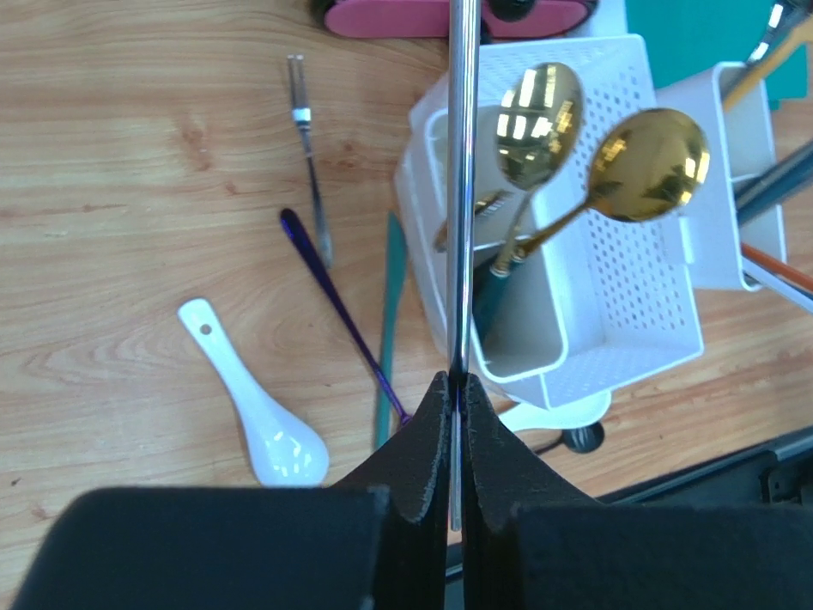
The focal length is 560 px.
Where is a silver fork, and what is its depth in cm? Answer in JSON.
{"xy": [301, 110], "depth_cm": 35.0}
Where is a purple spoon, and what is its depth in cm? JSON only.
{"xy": [290, 222], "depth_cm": 35.0}
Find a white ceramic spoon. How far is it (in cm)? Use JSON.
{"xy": [290, 460], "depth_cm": 34.0}
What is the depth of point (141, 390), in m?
0.320
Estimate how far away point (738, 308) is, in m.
0.505
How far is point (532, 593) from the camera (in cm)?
3.0
